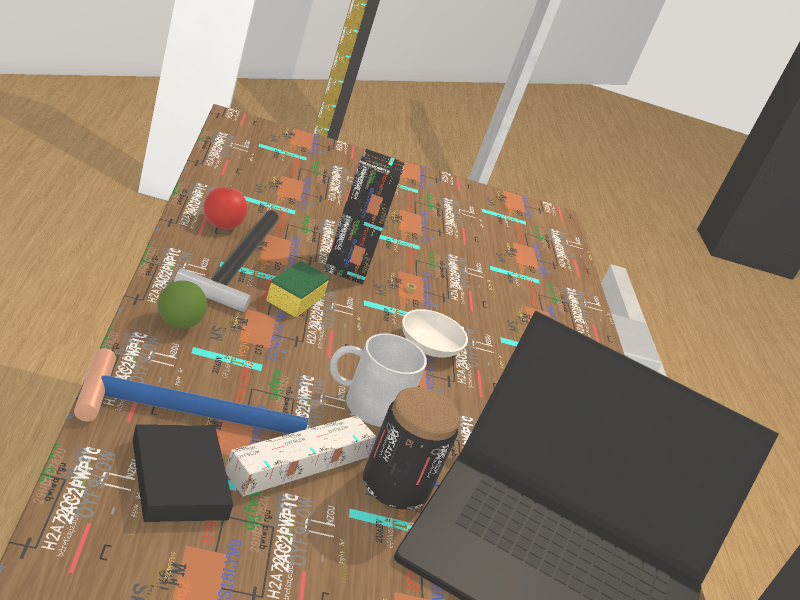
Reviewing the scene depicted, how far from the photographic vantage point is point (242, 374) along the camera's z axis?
4.267 ft

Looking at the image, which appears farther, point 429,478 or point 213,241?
point 213,241

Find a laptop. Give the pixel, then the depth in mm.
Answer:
(586, 481), 1262 mm

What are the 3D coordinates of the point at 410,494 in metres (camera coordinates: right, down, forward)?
(0.013, 0.234, 1.161)

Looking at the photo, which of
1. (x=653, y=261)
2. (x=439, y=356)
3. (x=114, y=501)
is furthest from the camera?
(x=653, y=261)

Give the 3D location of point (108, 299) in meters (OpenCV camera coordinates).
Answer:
(-0.782, -0.001, 2.593)

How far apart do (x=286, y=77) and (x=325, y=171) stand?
255.5 centimetres

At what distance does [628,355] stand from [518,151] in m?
2.189

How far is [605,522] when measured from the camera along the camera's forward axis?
4.110 ft

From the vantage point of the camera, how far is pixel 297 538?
3.578ft

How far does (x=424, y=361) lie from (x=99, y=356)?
417 mm

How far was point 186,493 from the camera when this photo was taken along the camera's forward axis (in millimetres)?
1058

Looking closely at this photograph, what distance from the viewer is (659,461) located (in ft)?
4.103

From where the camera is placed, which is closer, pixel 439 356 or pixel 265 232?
pixel 439 356

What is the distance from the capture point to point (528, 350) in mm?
1295

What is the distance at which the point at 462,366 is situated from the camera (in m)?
1.482

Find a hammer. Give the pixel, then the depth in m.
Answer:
(172, 400), 1.184 m

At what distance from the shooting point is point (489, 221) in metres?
1.944

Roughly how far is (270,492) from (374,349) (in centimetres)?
27.1
